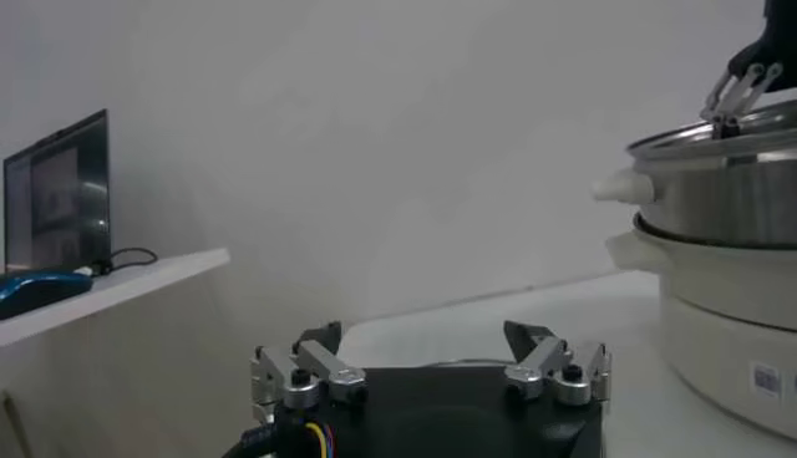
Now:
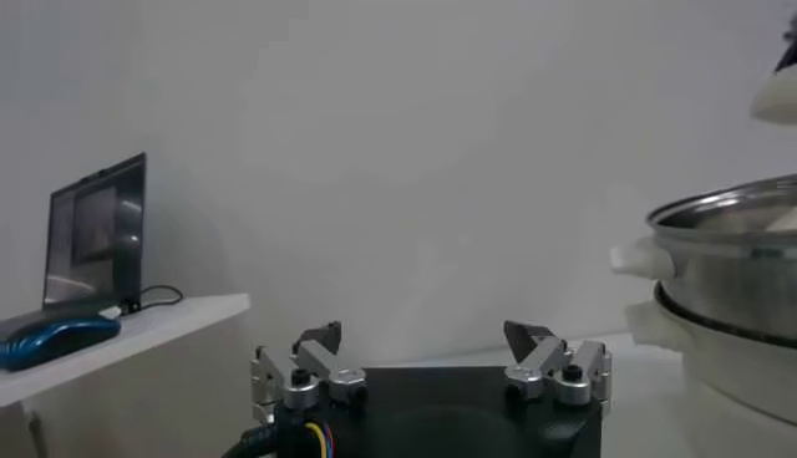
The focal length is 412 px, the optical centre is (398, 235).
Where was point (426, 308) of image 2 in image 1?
[407, 261]
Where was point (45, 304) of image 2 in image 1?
[7, 269]
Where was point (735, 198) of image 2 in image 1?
[709, 132]
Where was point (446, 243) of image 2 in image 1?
[426, 195]
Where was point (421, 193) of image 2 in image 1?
[399, 145]
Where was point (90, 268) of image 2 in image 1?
[53, 232]
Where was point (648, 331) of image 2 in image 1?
[627, 256]
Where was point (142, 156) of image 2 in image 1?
[103, 112]
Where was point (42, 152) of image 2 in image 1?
out of view
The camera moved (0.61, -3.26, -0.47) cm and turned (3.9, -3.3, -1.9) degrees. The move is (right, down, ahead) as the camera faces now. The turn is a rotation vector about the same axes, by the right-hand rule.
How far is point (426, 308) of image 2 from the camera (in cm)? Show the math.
Match in image 1: (407, 261)
Lens distortion: small
Corrected for the turn = (407, 261) rotated by (-3.9, 3.3, 1.9) degrees = (430, 290)
Disparity in y = 290 - 308 = -18 px
Pixels from centre = 290 - 235 = 55 px
Depth = (focal length · move down - pixels from centre · move ahead) / disparity = (412 · (-3.26) - 55 · (-0.47)) / (-18) = (-1343.12 - (-25.85)) / (-18) = -1317.27 / (-18) = 73.2 cm
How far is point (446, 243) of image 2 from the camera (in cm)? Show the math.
Match in image 1: (426, 195)
Lens distortion: small
Corrected for the turn = (426, 195) rotated by (-3.9, 3.3, 1.9) degrees = (451, 224)
Disparity in y = 224 - 243 = -19 px
Pixels from centre = 224 - 235 = -11 px
Depth = (focal length · move down - pixels from centre · move ahead) / disparity = (412 · (-3.26) - (-11) · (-0.47)) / (-19) = (-1343.12 - 5.17) / (-19) = -1348.29 / (-19) = 71.0 cm
